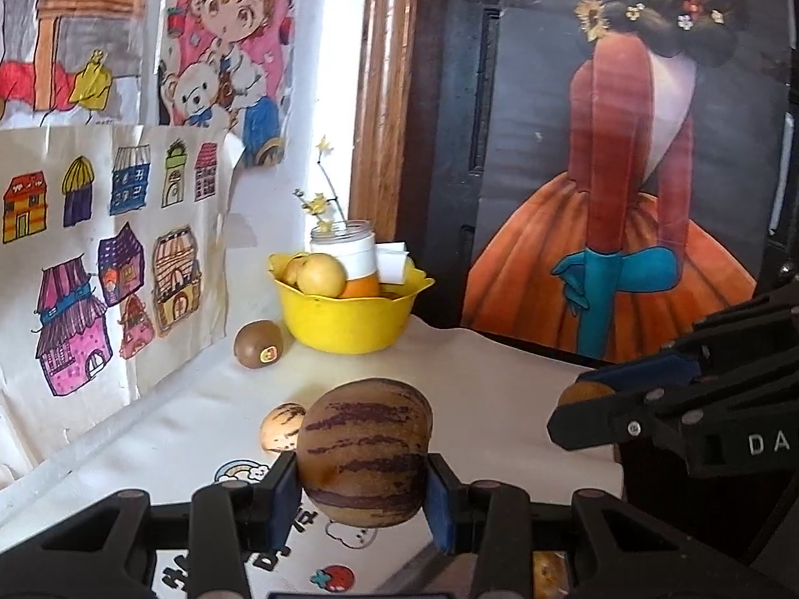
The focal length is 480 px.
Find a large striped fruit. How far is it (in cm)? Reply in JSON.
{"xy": [364, 437], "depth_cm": 13.4}
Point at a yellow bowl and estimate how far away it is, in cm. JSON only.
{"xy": [361, 324], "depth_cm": 58.2}
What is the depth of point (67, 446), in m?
0.367
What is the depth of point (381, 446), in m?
0.133
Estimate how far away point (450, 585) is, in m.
0.319
